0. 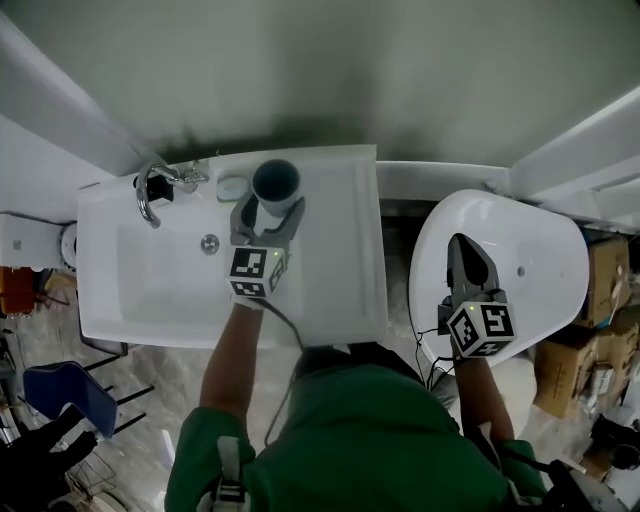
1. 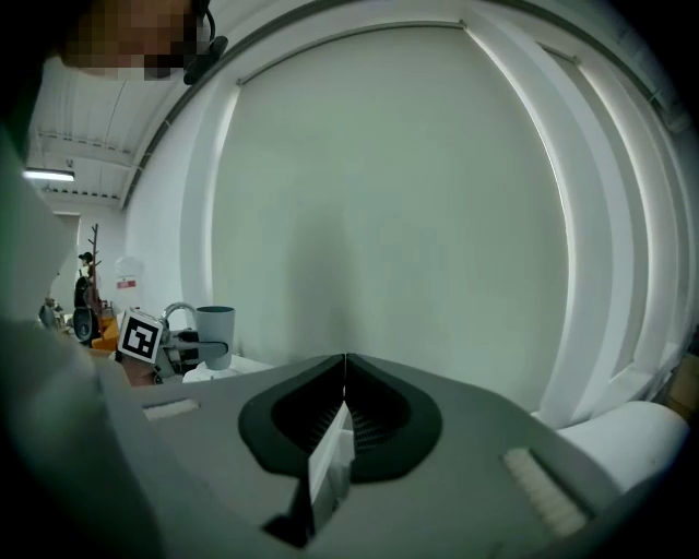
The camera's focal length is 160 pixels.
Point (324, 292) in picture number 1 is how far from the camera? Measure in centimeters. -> 52.3 cm
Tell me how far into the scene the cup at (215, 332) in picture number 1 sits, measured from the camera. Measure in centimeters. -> 24.2 cm
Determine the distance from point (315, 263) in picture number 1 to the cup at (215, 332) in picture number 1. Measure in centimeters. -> 34.5 cm
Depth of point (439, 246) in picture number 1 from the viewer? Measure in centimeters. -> 42.3 cm
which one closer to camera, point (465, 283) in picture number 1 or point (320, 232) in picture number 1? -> Point (465, 283) in picture number 1
